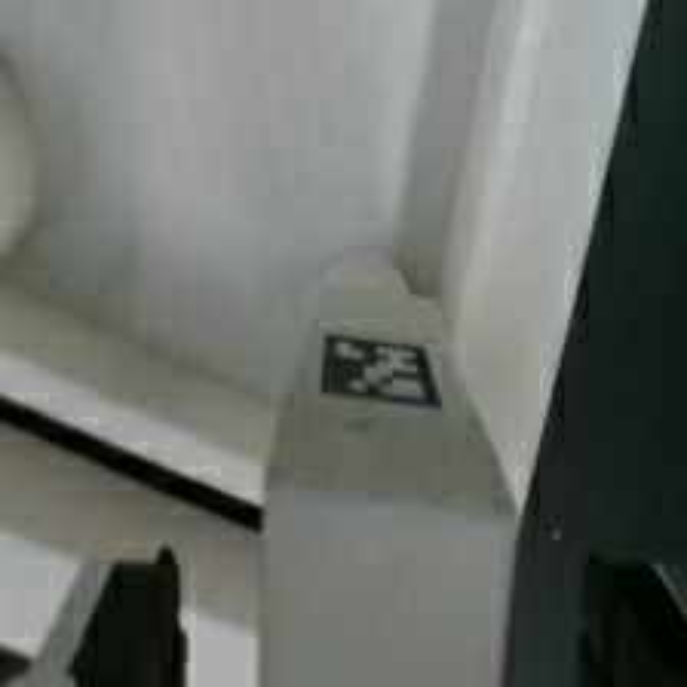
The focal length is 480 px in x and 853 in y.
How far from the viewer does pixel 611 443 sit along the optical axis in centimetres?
15.6

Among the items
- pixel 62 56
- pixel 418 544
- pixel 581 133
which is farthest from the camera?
pixel 62 56

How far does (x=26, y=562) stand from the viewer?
13.2 centimetres

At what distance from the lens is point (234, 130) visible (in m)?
0.139

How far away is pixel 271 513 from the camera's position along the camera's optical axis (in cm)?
5.7

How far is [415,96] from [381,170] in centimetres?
1.5

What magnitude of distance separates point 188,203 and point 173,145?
10 mm

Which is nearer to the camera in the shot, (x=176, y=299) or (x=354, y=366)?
(x=354, y=366)

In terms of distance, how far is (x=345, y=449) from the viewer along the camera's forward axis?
6.5 centimetres

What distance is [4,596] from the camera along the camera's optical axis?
0.133m

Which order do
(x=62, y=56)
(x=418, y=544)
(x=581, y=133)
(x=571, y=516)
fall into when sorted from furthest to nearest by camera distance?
(x=571, y=516) > (x=62, y=56) > (x=581, y=133) > (x=418, y=544)

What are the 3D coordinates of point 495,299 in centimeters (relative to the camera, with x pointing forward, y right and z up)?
(12.0, 3.6, 0.5)

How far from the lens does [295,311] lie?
0.483 ft

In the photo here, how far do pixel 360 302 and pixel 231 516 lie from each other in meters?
0.063

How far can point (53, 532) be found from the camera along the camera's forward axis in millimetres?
134

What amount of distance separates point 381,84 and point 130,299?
0.273 feet

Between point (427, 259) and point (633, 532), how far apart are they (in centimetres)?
8.8

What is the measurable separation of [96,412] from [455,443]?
10.2 centimetres

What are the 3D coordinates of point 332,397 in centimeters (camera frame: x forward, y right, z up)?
(7.6, -0.2, -0.5)

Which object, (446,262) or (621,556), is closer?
(446,262)

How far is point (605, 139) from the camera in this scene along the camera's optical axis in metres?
0.113

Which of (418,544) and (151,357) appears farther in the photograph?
(151,357)

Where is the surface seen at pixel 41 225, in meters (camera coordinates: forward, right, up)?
(0.144, -0.091, 0.019)
